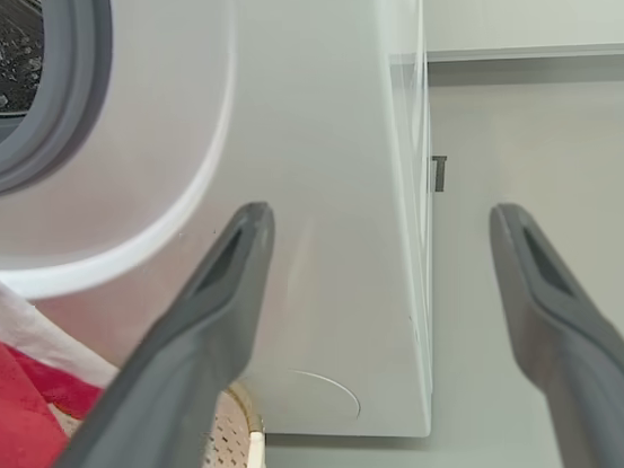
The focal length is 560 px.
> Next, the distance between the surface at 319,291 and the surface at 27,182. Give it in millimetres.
Around 179 millimetres, point to point.
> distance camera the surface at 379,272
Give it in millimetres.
314 millimetres from the camera.
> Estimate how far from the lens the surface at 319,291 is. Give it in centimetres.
Roughly 33 centimetres.
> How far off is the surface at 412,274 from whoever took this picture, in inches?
Approximately 13 inches.
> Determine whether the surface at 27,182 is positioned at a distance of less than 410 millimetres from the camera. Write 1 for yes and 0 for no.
1
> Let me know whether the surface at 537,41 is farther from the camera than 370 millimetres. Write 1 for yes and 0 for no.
1
